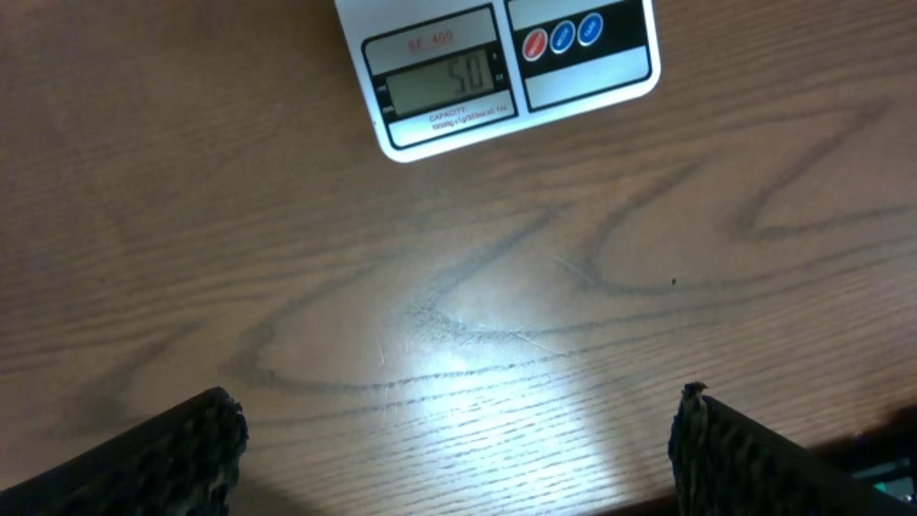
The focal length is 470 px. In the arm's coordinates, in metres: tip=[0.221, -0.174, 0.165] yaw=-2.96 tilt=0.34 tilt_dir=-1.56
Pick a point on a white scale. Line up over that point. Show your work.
White scale: at (479, 70)
Going straight down, the gripper lands at: (441, 279)
Gap right in the image ≈ 0.018 m
Gap up in the image ≈ 0.110 m
Image right, in the arm's axes = (cos(yaw), sin(yaw)) = (cos(-2.96), sin(-2.96)) = (-0.984, -0.181)
Image up, in the arm's axes = (-sin(yaw), cos(yaw)) = (0.181, -0.984)
Move = gap right × image right + gap up × image up = 0.018 × (-0.984, -0.181) + 0.110 × (0.181, -0.984) = (0.002, -0.111) m
Target = tip + move = (0.221, -0.174) + (0.002, -0.111) = (0.223, -0.285) m
Distance to move = √(0.002² + (-0.111)²) = 0.111 m
Lined up before moving (within 0.02 m)? 0.111 ≥ 0.02, so no
